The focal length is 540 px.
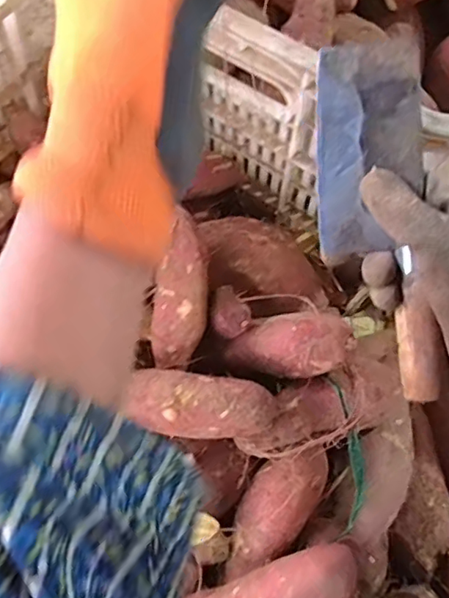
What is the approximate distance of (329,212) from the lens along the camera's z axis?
34.5 centimetres

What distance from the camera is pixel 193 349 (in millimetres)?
424

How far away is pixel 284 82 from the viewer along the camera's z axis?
391 mm

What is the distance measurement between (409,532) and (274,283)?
0.245m

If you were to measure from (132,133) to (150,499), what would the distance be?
0.382 ft

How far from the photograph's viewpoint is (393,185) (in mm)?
316

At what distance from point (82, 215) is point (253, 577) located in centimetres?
30.5

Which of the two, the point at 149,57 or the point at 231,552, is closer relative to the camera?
the point at 149,57

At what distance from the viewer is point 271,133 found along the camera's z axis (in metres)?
0.460

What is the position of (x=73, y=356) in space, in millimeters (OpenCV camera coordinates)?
(-45, 17, 163)

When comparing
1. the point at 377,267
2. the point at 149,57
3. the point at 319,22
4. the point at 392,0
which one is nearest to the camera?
the point at 149,57

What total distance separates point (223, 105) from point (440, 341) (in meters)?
0.275

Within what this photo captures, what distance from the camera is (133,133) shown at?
163 millimetres

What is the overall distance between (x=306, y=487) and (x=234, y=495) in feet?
0.181

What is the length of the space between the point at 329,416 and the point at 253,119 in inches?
10.02

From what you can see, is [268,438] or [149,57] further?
[268,438]

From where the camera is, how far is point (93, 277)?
6.64 inches

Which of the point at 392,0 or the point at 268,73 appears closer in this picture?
the point at 268,73

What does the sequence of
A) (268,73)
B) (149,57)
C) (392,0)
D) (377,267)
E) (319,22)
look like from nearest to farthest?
(149,57) < (377,267) < (268,73) < (319,22) < (392,0)

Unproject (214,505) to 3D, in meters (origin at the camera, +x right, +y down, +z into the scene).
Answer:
(-0.007, 0.151, 0.398)

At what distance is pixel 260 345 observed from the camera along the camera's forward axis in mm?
420

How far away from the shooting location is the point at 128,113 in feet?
0.523

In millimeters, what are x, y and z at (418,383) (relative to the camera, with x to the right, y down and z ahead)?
(114, 50, 316)
